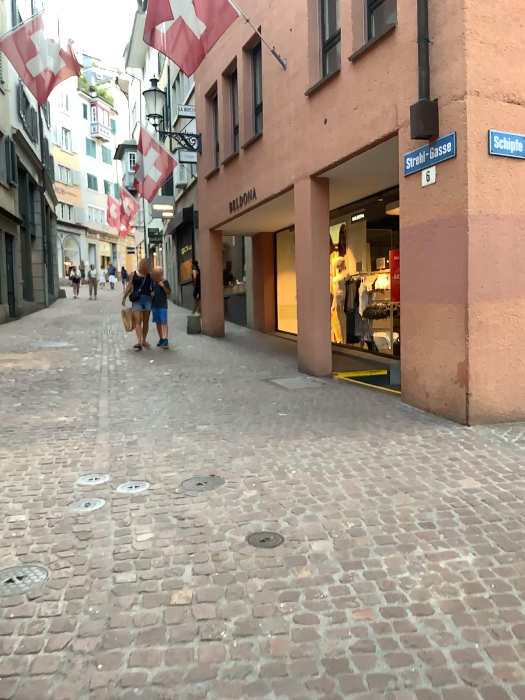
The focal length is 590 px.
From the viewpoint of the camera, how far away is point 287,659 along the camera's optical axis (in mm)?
2004

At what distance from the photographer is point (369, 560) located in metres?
2.67

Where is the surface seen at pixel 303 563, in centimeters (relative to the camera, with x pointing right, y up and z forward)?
(19, -100, 267)

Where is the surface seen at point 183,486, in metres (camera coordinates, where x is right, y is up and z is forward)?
(-0.49, -0.91, 3.71)

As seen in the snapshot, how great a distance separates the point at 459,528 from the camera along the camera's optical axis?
9.82 feet

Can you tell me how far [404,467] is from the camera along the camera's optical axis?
3969 millimetres

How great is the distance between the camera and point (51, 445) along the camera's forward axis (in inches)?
178

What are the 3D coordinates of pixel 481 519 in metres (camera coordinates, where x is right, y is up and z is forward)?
(1.15, -0.93, 3.08)

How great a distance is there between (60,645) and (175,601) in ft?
1.52

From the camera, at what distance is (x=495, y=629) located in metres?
2.12

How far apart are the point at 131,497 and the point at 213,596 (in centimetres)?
126

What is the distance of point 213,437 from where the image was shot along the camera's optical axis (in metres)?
4.82

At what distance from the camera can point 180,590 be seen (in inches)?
97.1

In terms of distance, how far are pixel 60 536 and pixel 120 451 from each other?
1438 millimetres

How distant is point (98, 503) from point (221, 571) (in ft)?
3.70

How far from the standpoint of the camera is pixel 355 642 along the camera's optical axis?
6.78 feet
